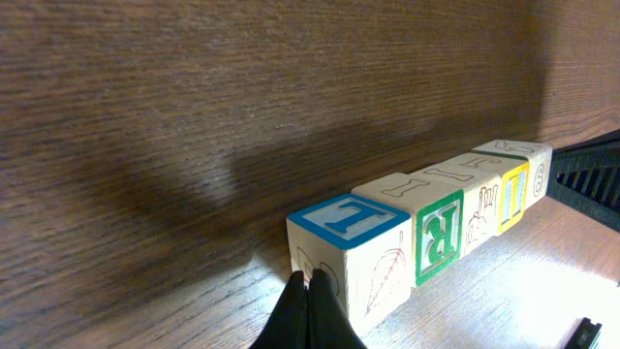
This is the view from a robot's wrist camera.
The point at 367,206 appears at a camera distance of 11 centimeters.
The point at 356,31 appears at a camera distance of 11 centimeters.
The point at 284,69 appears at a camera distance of 10 centimeters.
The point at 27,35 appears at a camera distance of 6 centimeters.
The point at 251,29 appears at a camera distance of 9 centimeters.
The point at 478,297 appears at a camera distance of 22 centimeters.
